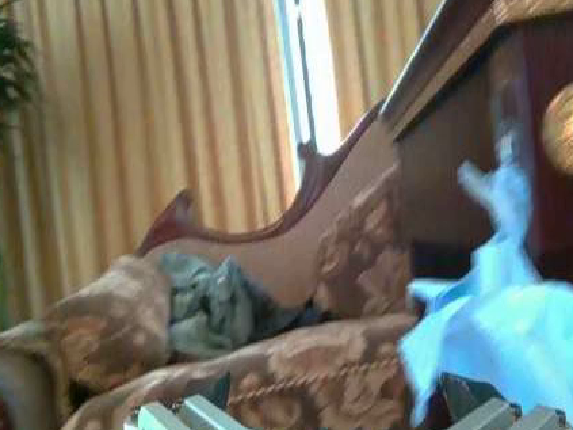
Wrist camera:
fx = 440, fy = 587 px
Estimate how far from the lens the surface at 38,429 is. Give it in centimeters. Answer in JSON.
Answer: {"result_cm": 109.8}
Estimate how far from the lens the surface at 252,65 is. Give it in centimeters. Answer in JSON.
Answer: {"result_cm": 254.1}
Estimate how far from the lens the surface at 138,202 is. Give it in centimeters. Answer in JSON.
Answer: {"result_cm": 263.7}
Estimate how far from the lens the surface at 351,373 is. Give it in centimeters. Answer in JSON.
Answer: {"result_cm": 99.5}
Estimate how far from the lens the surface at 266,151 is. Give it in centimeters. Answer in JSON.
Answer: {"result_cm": 253.8}
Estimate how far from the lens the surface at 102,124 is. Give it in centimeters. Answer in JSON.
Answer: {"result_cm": 262.9}
